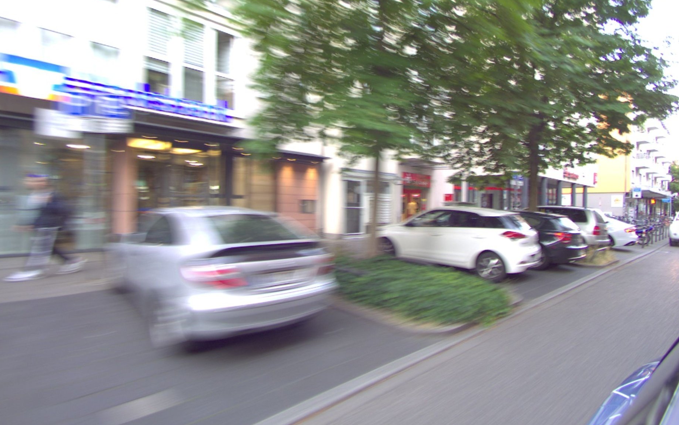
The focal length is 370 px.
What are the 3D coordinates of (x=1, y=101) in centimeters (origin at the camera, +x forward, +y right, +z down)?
(789, -746, -237)

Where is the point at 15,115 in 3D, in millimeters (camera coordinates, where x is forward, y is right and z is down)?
(7768, -7030, -2031)

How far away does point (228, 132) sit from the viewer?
38.3 feet

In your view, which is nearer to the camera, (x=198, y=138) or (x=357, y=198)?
(x=198, y=138)

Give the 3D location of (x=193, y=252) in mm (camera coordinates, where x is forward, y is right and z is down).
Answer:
(3505, -1410, 367)

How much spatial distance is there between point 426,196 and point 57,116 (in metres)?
16.7

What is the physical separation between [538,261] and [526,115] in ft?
14.8

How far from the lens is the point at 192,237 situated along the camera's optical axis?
369 cm

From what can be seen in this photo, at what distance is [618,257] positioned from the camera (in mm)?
11284

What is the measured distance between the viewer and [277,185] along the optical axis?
13.1 metres

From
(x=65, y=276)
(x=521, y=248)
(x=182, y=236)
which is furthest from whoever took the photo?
(x=521, y=248)

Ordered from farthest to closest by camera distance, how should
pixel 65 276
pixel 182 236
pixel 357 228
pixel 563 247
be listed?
pixel 357 228
pixel 563 247
pixel 65 276
pixel 182 236

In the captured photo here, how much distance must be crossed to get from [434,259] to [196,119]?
6.91 m

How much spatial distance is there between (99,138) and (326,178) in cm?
766

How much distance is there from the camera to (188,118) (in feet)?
31.0

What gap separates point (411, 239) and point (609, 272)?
15.8ft

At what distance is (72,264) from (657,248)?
20237 millimetres

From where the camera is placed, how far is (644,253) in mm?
13513

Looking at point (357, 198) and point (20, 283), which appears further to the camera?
point (357, 198)

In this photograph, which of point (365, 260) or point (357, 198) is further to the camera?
point (357, 198)

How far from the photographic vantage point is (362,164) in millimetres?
14925

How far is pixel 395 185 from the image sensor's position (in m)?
16.4

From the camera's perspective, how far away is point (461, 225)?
8223mm
